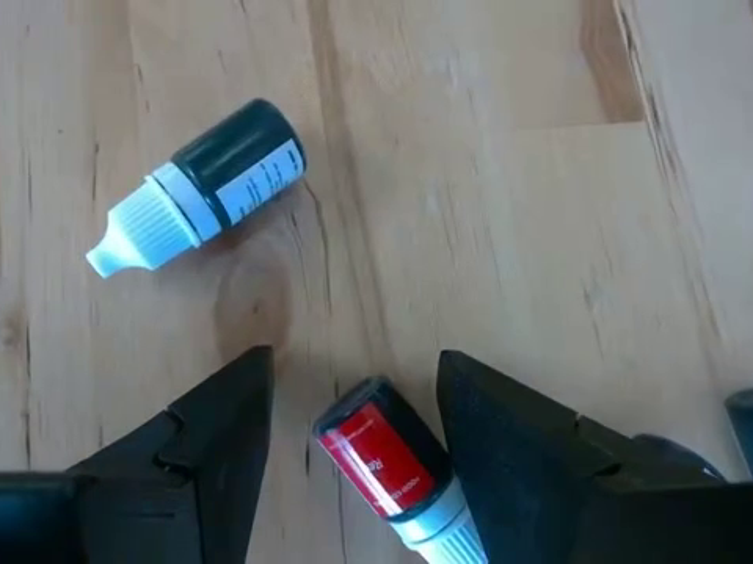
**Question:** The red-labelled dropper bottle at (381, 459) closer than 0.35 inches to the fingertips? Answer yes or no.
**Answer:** No.

